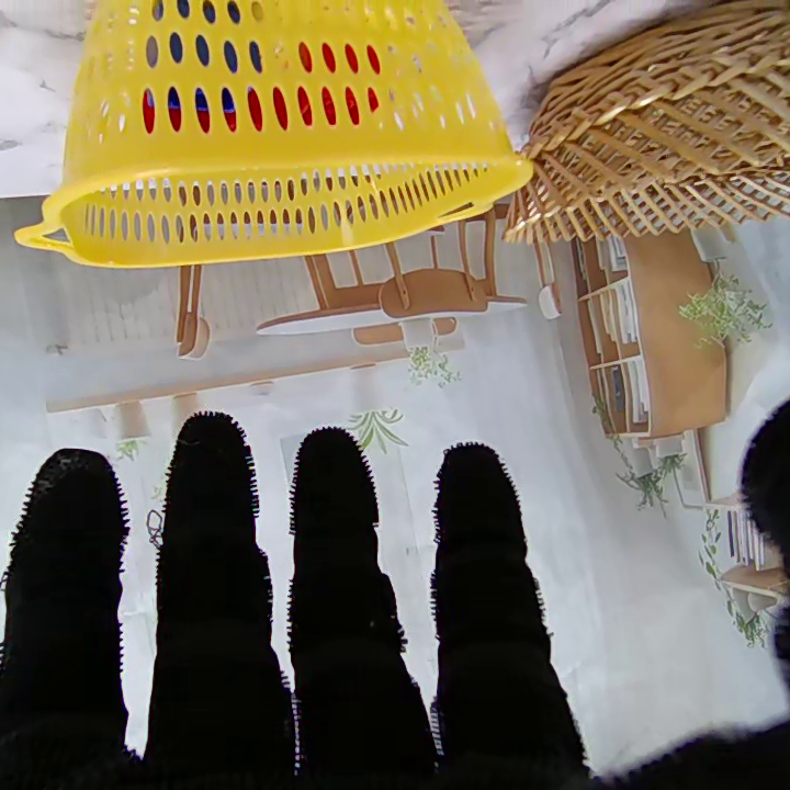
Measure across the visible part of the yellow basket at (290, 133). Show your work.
Physical span ≈ 13.1 cm
Opposite edges: (67, 133), (506, 133)
Span in the image = 506 − 67 = 439 px
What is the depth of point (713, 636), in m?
1.00
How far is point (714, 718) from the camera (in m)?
0.95
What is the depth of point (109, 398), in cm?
62.5
